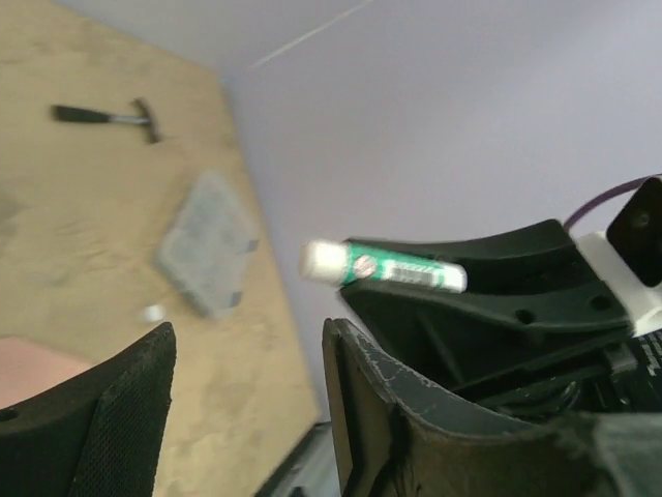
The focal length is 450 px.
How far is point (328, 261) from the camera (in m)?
0.184
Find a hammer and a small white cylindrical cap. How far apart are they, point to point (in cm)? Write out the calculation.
Hammer: at (68, 114), depth ≈ 51.9 cm
Small white cylindrical cap: at (324, 254), depth ≈ 18.4 cm
Difference across the image ≈ 31.3 cm
Depth difference = 51.9 − 18.4 = 33.5 cm
Straight-line distance = √(difference across the image² + depth difference²) = √(31.3² + 33.5²) = 45.8 cm
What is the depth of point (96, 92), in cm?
58.0
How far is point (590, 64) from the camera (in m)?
0.651
